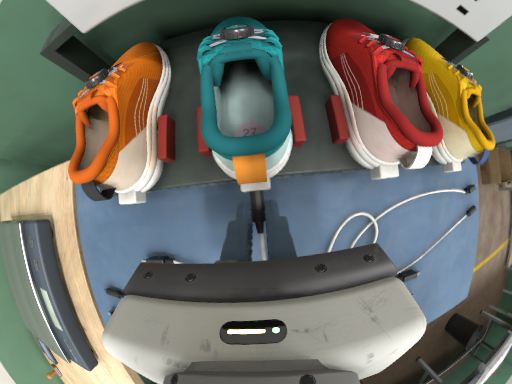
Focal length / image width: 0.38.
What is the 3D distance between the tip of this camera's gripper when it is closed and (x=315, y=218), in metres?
0.076

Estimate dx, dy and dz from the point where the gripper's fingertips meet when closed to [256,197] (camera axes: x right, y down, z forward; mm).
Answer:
(-2, -12, -7)

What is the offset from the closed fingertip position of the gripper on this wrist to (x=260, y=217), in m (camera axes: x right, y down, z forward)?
(0.002, 0.004, -0.007)

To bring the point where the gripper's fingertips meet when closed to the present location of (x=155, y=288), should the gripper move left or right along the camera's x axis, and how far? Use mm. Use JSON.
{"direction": "left", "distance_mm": 41}

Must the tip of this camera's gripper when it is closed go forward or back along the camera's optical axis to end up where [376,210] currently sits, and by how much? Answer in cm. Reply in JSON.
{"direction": "forward", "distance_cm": 3.7}

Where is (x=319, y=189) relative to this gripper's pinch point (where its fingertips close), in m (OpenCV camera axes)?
(0.067, -0.019, 0.041)

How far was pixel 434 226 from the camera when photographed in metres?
0.194

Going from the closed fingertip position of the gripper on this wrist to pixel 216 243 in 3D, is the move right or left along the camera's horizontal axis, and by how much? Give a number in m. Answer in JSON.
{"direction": "left", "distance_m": 0.046}

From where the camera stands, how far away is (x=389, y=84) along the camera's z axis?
0.478 feet

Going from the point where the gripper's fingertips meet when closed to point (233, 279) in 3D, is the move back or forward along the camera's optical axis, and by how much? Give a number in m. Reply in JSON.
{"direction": "back", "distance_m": 0.097}

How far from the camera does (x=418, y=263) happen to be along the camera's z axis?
19.4cm

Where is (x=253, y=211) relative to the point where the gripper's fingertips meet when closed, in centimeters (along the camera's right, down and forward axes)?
(-0.4, 0.0, -0.5)

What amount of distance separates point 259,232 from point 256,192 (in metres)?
0.034

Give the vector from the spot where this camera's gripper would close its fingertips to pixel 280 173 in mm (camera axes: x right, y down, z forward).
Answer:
(21, -34, 15)

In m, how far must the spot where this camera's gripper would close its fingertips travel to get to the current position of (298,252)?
0.078

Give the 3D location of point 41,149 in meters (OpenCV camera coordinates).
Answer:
(-0.780, -0.155, 0.374)

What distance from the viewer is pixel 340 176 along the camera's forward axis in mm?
203

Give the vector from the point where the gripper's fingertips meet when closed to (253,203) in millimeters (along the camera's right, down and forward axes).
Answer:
(-4, -7, -6)
